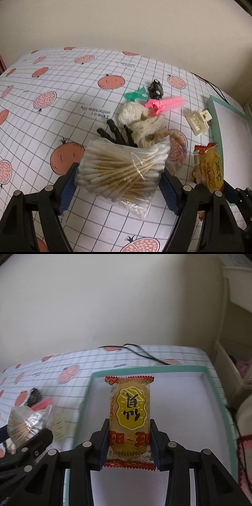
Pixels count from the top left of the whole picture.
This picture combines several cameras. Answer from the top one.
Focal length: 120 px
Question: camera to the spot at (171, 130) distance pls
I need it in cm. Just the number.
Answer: 23.6

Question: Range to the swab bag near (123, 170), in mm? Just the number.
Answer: 88

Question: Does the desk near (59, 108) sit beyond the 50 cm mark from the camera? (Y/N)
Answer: N

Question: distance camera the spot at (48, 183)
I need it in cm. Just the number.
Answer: 15.7

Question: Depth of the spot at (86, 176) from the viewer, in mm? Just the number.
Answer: 85

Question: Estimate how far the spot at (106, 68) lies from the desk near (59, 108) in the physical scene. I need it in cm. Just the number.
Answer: 18.6

